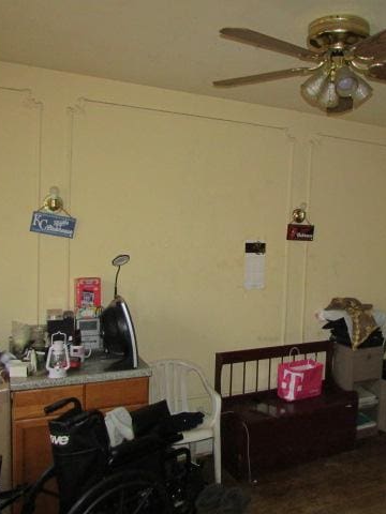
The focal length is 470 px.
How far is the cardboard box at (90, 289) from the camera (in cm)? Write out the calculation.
Opposite edges: (80, 277), (80, 308)
Physical span ~ 20.8 cm
Span in the image = 308 - 277 = 31 px
Distance = focal length * physical span / span in the image = 470 * 20.8 / 31 = 315.4 cm
